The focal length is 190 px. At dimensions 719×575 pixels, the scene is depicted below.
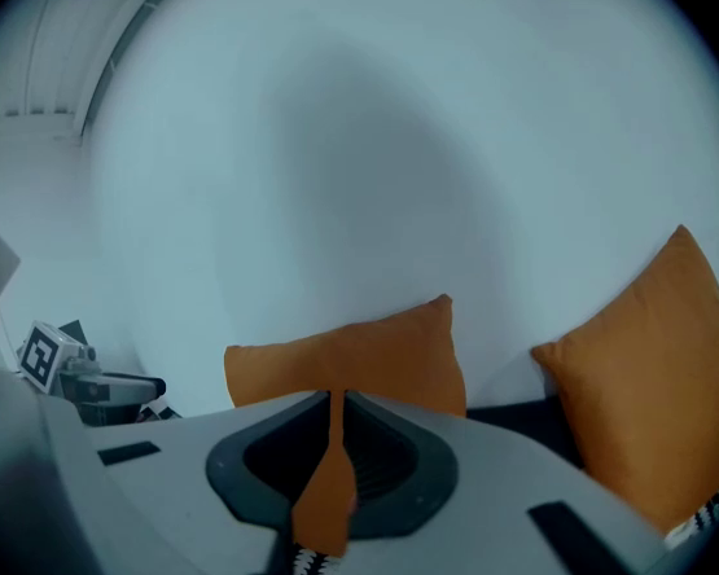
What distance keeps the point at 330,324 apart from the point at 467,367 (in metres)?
0.24

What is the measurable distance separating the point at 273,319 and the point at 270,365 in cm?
10.4

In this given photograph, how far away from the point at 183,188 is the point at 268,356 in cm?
46.9

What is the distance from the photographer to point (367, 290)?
295mm

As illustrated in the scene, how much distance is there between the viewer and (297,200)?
28.6 centimetres

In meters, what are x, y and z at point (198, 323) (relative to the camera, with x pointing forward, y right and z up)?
(0.448, -0.459, -0.098)

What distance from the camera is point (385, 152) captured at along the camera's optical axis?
237 millimetres

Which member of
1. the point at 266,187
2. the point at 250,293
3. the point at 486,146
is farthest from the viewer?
the point at 250,293

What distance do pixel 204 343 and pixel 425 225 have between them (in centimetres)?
63.6

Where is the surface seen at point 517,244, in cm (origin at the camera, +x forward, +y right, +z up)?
(22.4, 21.0, 5.9)

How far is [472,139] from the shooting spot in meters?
0.20

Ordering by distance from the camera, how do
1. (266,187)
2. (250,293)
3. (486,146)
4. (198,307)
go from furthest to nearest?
(198,307) → (250,293) → (266,187) → (486,146)

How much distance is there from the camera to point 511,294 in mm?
242

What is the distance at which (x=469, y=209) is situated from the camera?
23.0cm

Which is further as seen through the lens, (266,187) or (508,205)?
(266,187)

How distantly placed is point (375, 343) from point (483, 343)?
0.18m

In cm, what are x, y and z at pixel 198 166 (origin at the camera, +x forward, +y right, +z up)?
(32.0, -35.4, 28.3)

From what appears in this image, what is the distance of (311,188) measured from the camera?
0.905 feet

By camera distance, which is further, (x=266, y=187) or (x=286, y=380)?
(x=266, y=187)

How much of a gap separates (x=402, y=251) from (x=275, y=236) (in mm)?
211

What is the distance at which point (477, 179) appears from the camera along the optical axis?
0.712ft

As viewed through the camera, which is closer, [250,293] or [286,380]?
[286,380]

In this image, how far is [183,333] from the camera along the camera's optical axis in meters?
0.48
